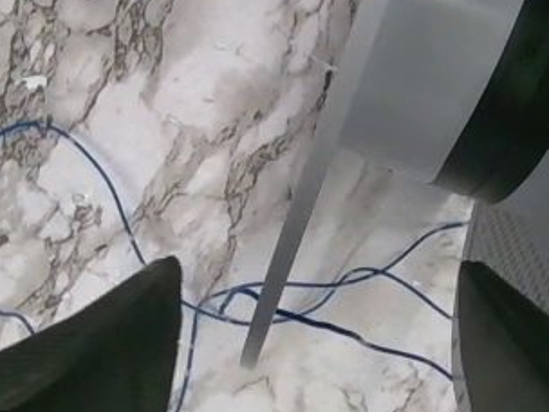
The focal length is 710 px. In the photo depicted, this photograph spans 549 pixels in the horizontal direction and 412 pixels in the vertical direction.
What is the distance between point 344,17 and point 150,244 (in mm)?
126

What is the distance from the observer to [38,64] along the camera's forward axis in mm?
295

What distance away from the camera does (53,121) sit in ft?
0.985

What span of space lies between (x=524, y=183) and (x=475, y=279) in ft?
0.159

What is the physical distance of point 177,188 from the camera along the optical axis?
304 mm

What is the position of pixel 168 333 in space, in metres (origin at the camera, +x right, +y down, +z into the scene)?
(-0.020, 0.024, 0.140)

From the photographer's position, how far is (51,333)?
0.106m

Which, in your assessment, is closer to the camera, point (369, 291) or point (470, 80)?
point (470, 80)

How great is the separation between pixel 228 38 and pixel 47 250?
0.119m

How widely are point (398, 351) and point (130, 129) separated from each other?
15.0cm

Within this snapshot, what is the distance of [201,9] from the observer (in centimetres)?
28.6

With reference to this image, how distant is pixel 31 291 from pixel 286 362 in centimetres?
11.4

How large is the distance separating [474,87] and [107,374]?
98 mm

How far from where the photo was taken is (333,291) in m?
0.310

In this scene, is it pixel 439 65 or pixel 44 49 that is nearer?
pixel 439 65

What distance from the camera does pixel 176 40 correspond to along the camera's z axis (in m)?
0.289

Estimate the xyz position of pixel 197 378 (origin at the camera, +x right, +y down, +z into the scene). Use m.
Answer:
(-0.034, 0.077, 0.323)

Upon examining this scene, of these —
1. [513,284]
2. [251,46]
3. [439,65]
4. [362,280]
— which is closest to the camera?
[439,65]

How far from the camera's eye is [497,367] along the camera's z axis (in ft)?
0.353

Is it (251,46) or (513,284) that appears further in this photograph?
(251,46)

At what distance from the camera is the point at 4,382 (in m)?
0.088

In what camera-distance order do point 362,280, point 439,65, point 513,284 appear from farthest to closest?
1. point 362,280
2. point 513,284
3. point 439,65

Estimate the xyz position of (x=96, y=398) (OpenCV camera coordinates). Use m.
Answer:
(-0.024, 0.027, 0.101)
